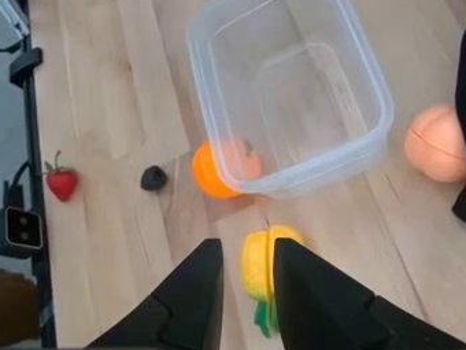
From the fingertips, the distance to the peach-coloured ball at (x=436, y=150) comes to 8.9 inches.
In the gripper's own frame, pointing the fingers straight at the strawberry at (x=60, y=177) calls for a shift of 7.0 inches to the left and 4.4 inches down.
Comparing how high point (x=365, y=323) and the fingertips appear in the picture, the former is lower.
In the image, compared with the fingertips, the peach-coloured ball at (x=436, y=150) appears higher.
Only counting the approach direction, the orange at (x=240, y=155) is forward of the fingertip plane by 9.3 inches.
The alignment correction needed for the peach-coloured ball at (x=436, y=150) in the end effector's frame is 5.3 inches to the right and 1.0 inches down.
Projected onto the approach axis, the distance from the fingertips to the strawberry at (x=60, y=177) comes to 14.1 inches.
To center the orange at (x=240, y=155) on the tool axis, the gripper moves 0.4 inches to the right and 1.9 inches down.
